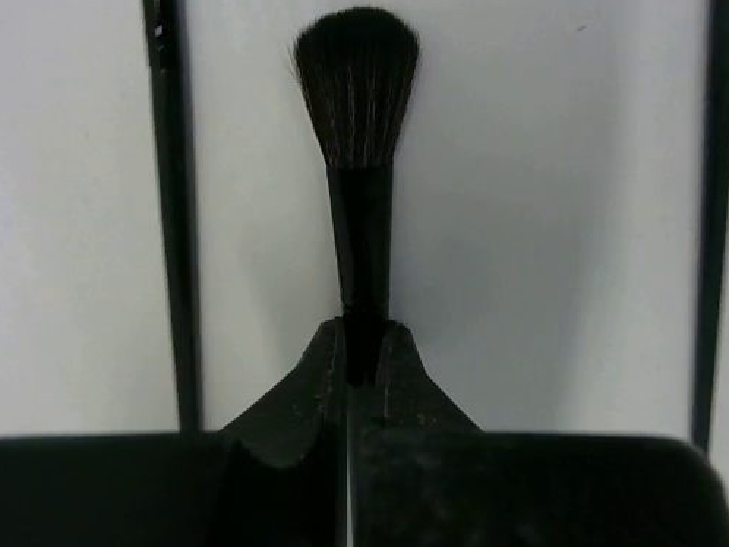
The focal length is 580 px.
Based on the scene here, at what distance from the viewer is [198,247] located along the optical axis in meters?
0.147

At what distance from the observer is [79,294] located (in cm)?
15.8

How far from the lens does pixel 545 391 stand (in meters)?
0.153

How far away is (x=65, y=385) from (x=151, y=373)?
0.092ft

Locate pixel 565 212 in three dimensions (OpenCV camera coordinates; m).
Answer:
(0.047, -0.014, 0.131)

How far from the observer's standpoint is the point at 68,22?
127 mm

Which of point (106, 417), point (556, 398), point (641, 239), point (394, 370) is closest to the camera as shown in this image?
point (394, 370)

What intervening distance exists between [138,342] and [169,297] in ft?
0.062

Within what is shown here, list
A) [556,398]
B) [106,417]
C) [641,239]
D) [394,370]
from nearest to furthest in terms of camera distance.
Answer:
1. [394,370]
2. [641,239]
3. [556,398]
4. [106,417]

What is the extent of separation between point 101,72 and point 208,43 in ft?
0.086

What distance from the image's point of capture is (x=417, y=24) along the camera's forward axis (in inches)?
4.65

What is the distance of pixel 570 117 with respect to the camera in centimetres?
12.2

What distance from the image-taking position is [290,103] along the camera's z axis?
0.422 ft

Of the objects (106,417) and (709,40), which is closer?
(709,40)

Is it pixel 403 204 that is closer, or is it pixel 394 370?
pixel 394 370

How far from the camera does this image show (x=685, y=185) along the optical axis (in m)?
0.124

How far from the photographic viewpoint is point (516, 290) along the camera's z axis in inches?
5.55

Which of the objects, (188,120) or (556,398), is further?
(556,398)

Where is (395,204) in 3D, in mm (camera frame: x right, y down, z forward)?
(8, -16, 136)

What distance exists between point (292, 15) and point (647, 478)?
0.115 meters

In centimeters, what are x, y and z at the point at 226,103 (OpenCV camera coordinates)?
(-3.1, -3.8, 13.0)

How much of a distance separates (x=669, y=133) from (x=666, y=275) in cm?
3.5

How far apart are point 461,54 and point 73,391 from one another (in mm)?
143
